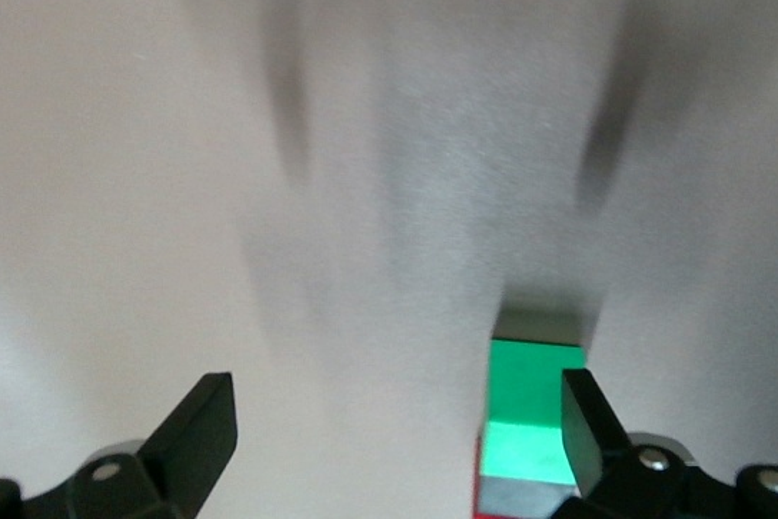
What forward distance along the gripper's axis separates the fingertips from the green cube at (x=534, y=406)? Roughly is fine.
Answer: 2 cm.
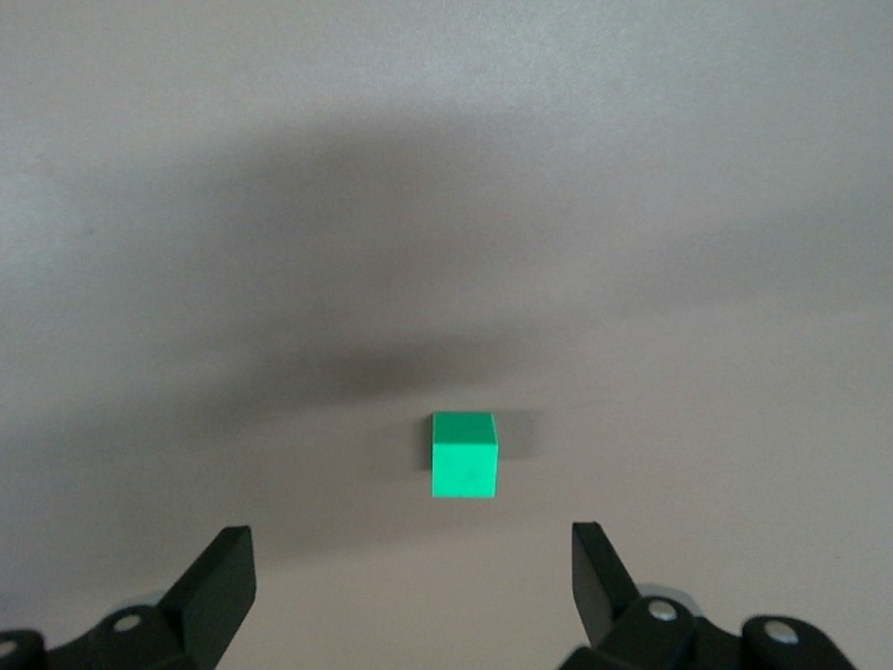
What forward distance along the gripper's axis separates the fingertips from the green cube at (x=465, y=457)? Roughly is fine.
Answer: 13 cm.
